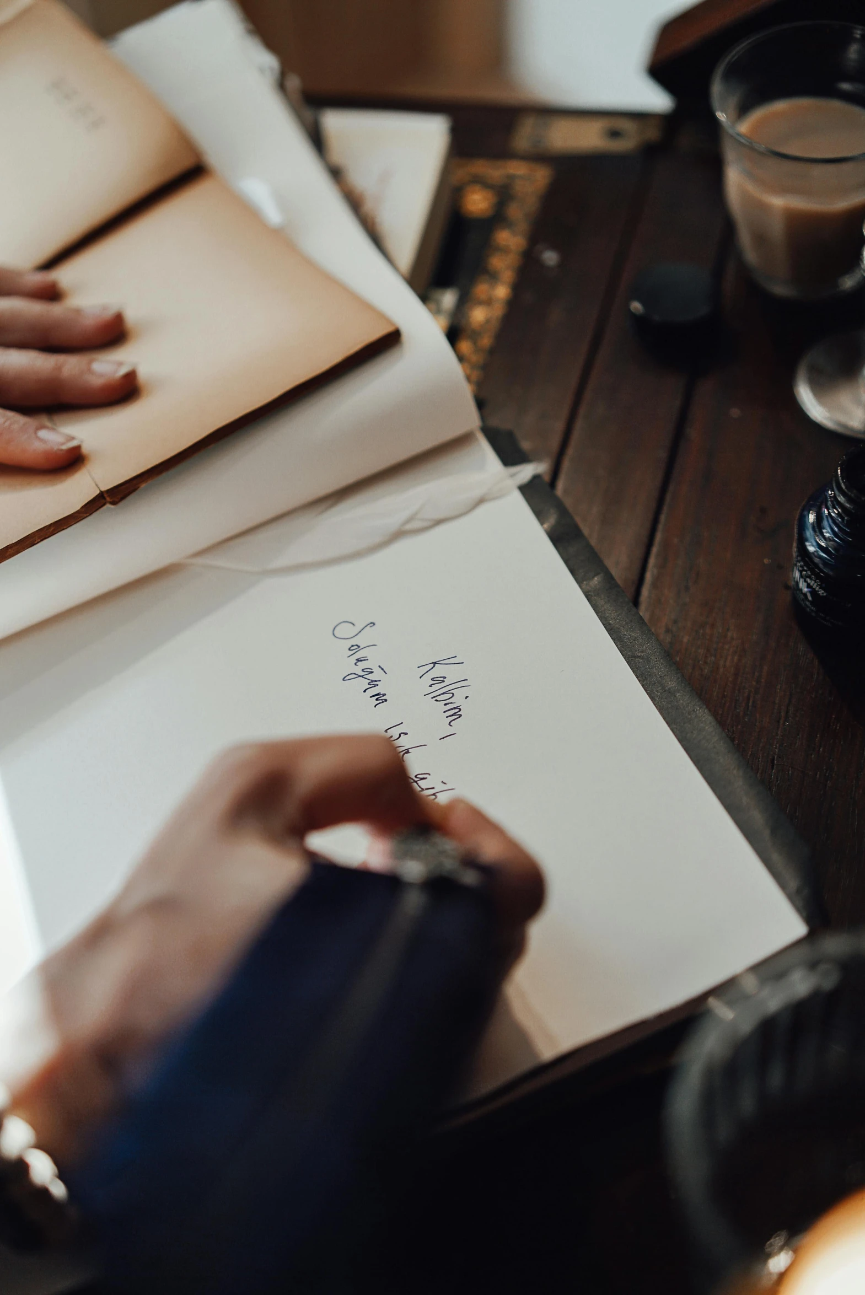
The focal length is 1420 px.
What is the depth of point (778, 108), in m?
0.491
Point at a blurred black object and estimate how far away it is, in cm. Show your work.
Pixel: (675, 311)
Edge pixels: (663, 263), (688, 366)
Size in the image = √((688 - 663)² + (366 - 263)²) = 106 px
True size ≈ 3.7 cm
Depth = focal length × true size / size in the image = 1420 × 3.7 / 106 = 49.6 cm
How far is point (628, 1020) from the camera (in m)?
0.344
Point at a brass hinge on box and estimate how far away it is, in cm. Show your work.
Pixel: (584, 132)
Edge pixels: (510, 138), (663, 130)
Size in the image = √((663 - 510)² + (138 - 130)²) = 153 px
True size ≈ 6.2 cm
Depth = focal length × true size / size in the image = 1420 × 6.2 / 153 = 57.5 cm
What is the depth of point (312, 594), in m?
0.422
